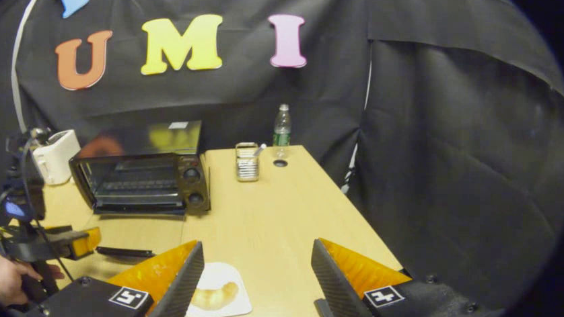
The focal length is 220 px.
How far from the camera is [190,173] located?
45.6 cm

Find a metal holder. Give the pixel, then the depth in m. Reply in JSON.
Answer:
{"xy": [247, 161], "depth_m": 0.680}

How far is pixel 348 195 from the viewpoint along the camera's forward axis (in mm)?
1317

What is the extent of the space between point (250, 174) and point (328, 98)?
65.0 cm

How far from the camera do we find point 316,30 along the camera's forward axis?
875mm

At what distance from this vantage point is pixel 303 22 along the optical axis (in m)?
0.838

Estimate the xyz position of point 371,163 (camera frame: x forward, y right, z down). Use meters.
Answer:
(1.115, 0.491, 0.030)

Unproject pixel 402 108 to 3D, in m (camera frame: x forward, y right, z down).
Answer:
(0.881, 0.572, -0.264)

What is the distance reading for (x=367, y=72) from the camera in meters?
1.041

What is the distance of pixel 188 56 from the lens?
0.767 meters

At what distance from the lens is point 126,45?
0.626m

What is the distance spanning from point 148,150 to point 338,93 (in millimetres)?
949

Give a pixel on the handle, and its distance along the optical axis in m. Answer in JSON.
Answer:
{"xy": [124, 252], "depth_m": 0.309}

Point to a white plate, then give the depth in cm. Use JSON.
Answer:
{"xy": [233, 307], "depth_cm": 28.0}

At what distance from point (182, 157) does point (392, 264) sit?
540mm

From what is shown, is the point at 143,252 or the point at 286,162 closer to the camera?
the point at 143,252

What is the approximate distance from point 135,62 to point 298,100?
0.783 meters

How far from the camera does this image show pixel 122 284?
64 mm

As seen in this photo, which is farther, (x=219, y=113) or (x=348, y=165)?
(x=348, y=165)

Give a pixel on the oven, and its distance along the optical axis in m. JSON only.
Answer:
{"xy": [143, 176], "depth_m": 0.480}

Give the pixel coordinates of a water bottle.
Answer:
[282,126]
